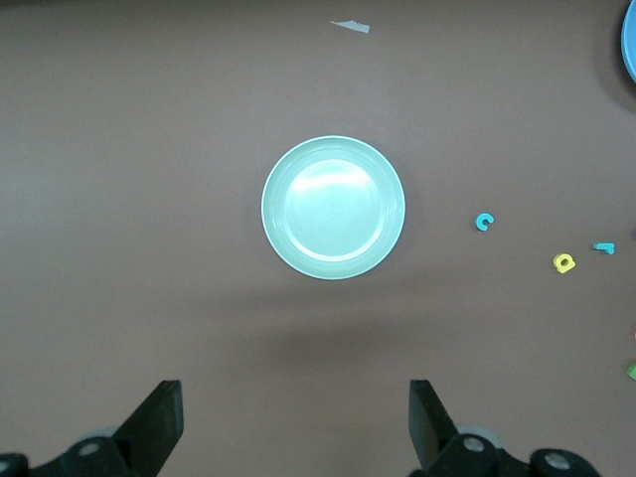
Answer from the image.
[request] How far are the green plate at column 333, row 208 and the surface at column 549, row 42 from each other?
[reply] Approximately 14.8in
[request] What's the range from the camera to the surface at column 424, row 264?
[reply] Approximately 22.1in
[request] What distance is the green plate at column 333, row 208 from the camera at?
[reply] Approximately 21.7in
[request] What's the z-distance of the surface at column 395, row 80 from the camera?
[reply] Approximately 21.2in
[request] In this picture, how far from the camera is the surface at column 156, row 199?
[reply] Approximately 22.0in
